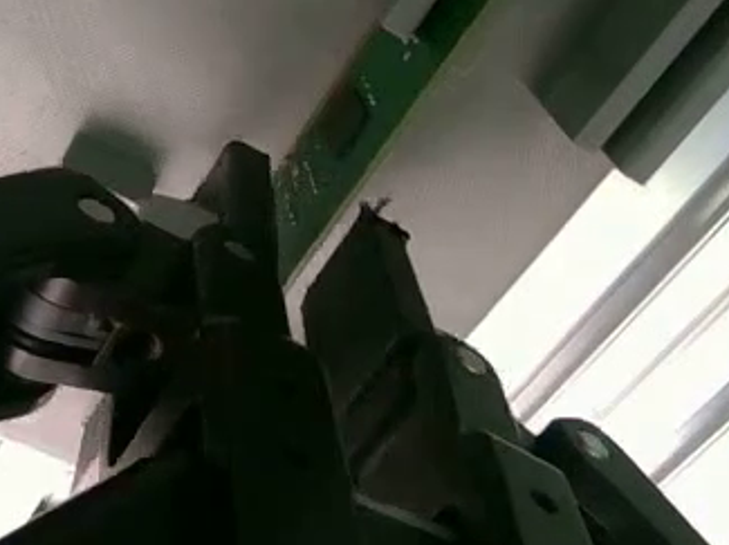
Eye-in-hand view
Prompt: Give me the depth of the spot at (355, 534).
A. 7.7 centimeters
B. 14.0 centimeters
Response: A

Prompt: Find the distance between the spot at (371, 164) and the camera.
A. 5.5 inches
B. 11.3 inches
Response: A

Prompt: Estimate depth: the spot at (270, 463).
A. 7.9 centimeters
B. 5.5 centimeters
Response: A

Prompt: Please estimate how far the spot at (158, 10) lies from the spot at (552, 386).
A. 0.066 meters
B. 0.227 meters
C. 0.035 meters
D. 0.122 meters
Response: D

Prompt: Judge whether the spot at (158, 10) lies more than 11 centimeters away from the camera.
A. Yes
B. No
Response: A

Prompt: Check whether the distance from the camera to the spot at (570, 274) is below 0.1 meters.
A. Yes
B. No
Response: B

